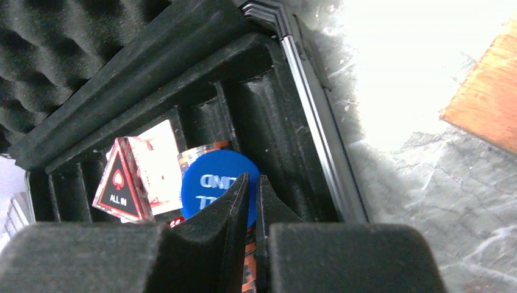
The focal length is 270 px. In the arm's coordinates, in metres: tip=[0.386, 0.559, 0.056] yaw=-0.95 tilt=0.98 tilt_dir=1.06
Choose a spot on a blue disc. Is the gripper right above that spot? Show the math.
Blue disc: pixel (219, 166)
Spot straight below the gripper: (282, 172)
Error right in the picture: about -0.012 m
Error up in the picture: about 0.007 m
Picture right, in the arm's axes = (cos(yaw), sin(yaw)) = (cos(-0.95), sin(-0.95)) = (0.582, -0.813)
Picture up, in the arm's axes = (-sin(yaw), cos(yaw)) = (0.813, 0.582)
Move = error right * picture right + error up * picture up = -0.012 * (0.582, -0.813) + 0.007 * (0.813, 0.582) = (-0.001, 0.014) m
New position = tip + move = (0.386, 0.559) + (-0.001, 0.014) = (0.385, 0.573) m
Distance to move = sqrt((-0.001)^2 + 0.014^2) = 0.014 m
Lined up (within 0.02 m)? 0.014 < 0.02, so yes
